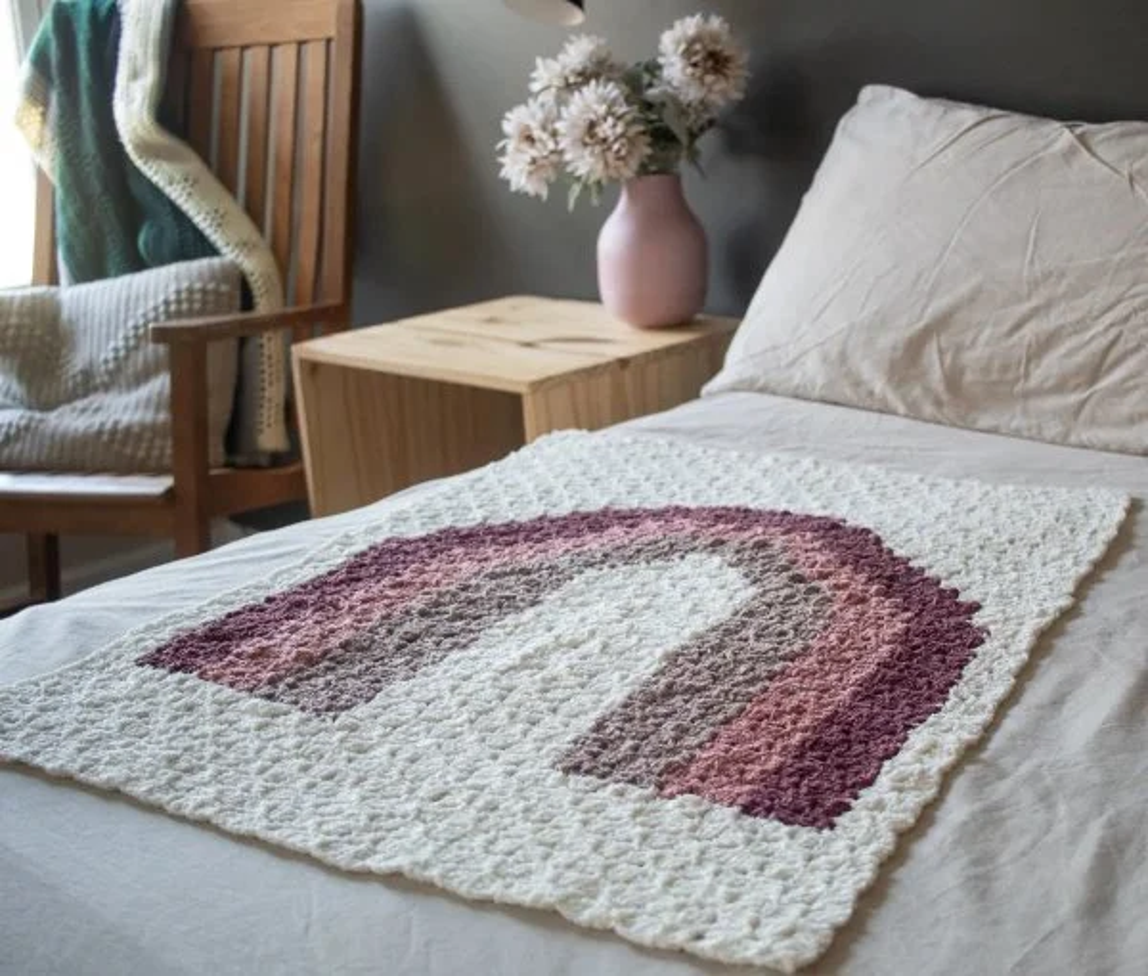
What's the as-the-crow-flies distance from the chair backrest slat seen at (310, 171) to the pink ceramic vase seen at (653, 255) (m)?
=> 0.6
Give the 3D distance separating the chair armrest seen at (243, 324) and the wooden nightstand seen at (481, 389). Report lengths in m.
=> 0.4
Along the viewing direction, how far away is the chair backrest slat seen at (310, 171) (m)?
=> 3.7
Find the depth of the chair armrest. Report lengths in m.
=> 3.5
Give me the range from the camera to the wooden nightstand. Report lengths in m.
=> 3.7
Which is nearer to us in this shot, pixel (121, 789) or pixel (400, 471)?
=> pixel (121, 789)
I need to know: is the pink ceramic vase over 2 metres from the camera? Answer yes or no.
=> yes
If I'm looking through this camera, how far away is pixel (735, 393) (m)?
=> 3.1
